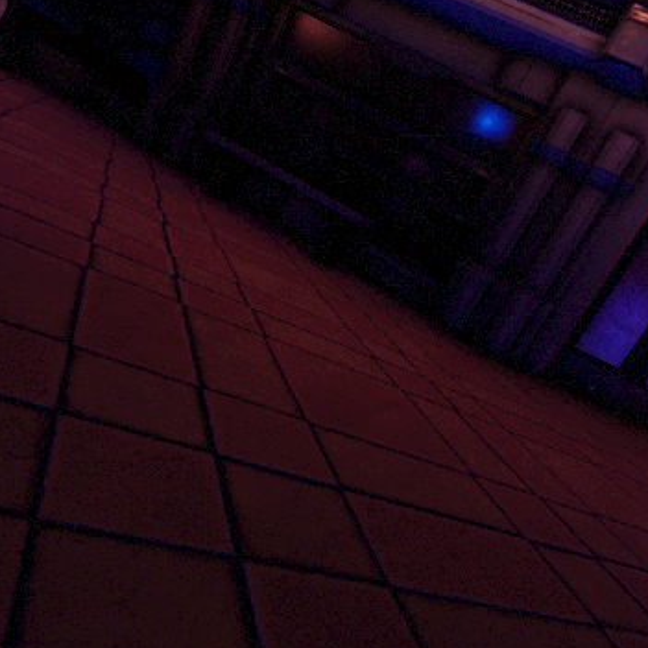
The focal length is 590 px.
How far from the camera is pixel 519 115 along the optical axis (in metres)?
7.18

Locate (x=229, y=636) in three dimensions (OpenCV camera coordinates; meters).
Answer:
(-0.18, 0.61, 1.08)

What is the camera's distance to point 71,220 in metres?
3.31

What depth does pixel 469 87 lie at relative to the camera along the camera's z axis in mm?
7344

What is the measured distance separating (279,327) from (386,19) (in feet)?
18.9

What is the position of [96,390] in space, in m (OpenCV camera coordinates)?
(-0.66, 0.20, 1.74)

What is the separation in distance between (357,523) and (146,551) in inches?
28.2

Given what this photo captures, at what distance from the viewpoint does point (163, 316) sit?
2606 mm

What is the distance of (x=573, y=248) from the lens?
6510mm

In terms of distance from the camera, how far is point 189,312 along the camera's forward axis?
2.83 meters

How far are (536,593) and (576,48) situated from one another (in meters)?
5.78

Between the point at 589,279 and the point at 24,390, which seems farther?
the point at 589,279

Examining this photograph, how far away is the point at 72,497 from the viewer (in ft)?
4.11

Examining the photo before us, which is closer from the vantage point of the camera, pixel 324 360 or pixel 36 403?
pixel 36 403

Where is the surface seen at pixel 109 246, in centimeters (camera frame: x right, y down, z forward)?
(-112, -38, 322)

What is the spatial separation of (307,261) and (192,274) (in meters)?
2.91

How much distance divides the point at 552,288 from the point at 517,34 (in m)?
2.63

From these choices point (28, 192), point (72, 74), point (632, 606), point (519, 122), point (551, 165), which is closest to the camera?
point (632, 606)

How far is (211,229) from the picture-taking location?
5218 mm

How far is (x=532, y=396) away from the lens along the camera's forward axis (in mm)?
5559

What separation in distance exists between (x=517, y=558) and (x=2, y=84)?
7.65 metres

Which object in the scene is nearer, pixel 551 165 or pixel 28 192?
pixel 28 192

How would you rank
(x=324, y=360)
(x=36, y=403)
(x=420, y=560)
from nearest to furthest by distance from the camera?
1. (x=36, y=403)
2. (x=420, y=560)
3. (x=324, y=360)
